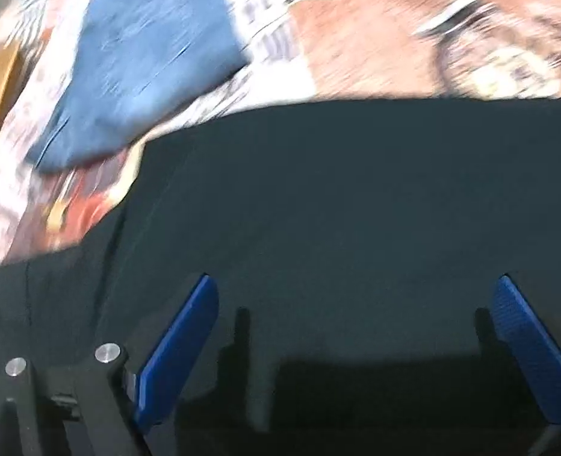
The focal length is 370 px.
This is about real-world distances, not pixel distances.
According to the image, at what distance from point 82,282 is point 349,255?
0.607 ft

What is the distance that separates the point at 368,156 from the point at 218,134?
0.092 m

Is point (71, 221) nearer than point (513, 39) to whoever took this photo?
No

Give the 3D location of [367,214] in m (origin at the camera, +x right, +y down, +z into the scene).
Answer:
(0.039, -0.006, 0.165)

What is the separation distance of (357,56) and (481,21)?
113mm

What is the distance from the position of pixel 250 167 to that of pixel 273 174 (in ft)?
0.050

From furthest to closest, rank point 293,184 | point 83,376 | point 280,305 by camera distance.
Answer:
point 293,184
point 280,305
point 83,376

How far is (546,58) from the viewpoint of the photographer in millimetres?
212

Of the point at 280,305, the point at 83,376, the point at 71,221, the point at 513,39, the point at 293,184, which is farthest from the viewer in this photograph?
the point at 71,221

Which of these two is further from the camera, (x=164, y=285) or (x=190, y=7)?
(x=190, y=7)

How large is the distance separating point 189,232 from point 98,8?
1.254 feet

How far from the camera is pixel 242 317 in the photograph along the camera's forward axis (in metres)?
0.165

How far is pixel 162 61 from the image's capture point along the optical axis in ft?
1.065

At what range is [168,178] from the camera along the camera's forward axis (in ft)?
0.712

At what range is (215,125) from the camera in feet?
0.717

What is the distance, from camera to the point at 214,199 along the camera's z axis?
0.194 m

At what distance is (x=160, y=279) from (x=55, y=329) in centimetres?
11.4

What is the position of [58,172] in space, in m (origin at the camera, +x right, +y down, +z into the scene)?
(-0.230, -0.046, 0.326)

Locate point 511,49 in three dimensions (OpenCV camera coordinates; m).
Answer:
(0.179, -0.140, 0.226)

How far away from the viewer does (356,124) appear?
190 mm

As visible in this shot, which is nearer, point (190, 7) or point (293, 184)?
point (293, 184)

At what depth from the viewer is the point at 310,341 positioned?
0.151 meters

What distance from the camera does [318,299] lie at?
15.8cm
